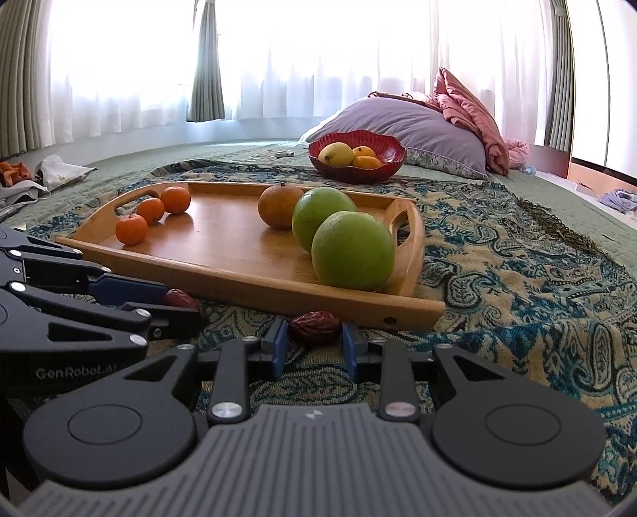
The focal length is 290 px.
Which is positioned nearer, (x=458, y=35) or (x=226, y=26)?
(x=458, y=35)

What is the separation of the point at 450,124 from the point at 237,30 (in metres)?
1.504

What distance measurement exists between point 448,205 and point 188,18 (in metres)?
2.078

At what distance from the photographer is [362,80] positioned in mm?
1497

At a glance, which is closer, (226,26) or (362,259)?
(362,259)

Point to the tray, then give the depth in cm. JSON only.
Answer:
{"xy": [223, 254], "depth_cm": 25.8}

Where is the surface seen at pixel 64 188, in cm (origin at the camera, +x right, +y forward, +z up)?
(-78.4, 66.5, 20.4)

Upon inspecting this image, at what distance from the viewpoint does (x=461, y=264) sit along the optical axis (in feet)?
0.830

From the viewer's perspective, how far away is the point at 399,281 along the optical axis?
0.191 metres

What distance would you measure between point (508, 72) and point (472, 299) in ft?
5.793

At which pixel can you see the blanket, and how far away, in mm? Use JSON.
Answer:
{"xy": [517, 259], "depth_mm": 262}

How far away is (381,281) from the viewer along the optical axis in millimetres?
185

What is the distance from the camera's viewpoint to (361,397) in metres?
0.131

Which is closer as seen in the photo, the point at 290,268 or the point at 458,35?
the point at 290,268

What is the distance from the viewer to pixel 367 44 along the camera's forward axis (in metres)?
1.383

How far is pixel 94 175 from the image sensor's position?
76.8cm

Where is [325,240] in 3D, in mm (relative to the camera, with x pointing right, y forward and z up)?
(7, 190, 8)

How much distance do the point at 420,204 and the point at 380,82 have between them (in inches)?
54.03

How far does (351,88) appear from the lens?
5.032ft
